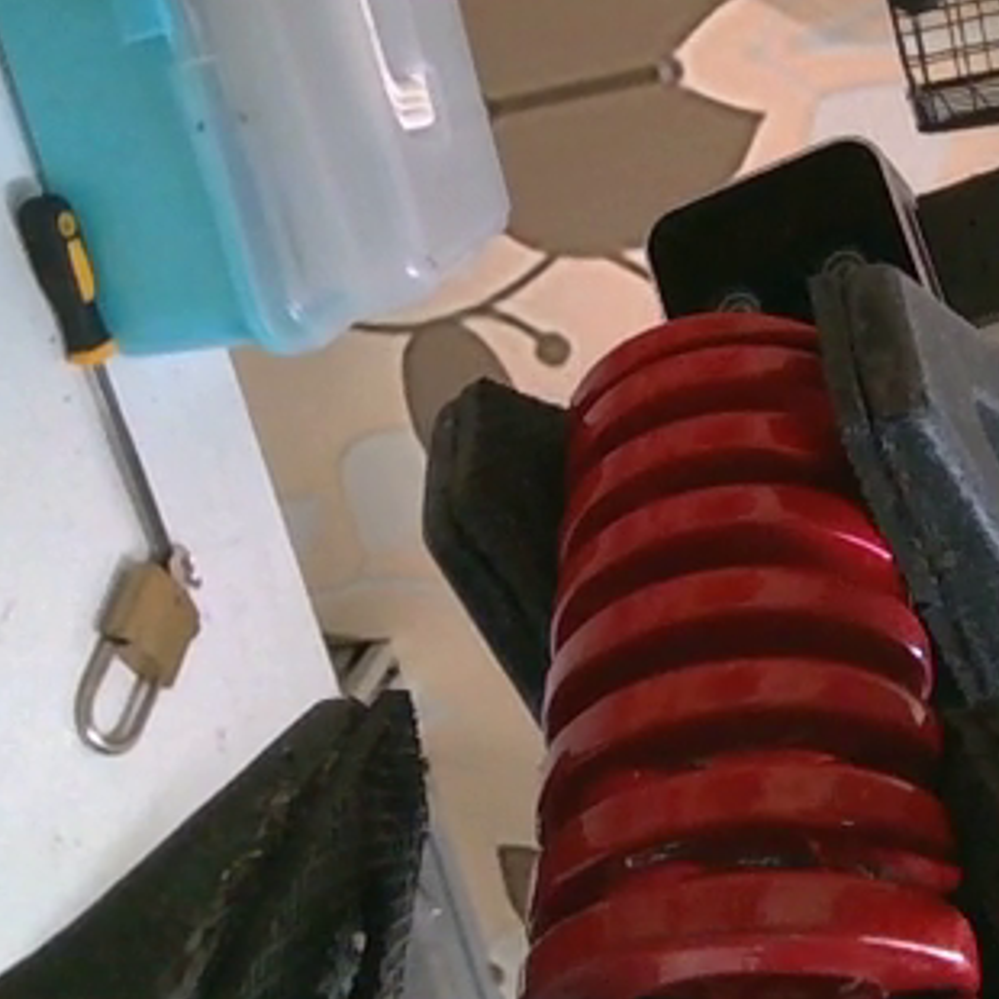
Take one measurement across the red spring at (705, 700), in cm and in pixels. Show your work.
Real size ≈ 2.6 cm
Edges: (546, 700), (926, 700)
Size in pixels = 926 − 546 = 380 px
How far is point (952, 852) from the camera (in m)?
0.079
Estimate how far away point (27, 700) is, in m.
0.401
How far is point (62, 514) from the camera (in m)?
0.432
